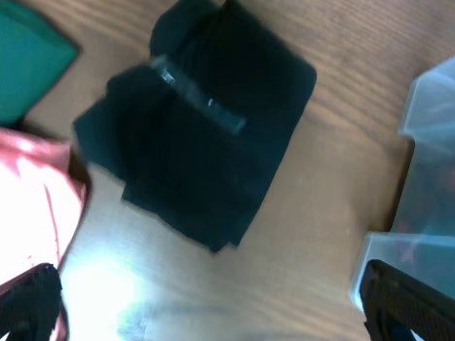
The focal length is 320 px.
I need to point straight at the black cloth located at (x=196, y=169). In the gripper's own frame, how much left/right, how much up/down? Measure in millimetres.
5 mm to the left and 29 mm down.
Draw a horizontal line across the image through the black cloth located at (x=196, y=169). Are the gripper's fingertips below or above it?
Below.
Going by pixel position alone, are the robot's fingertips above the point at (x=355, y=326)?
Yes.
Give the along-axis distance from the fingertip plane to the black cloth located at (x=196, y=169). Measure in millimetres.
About 132 mm.
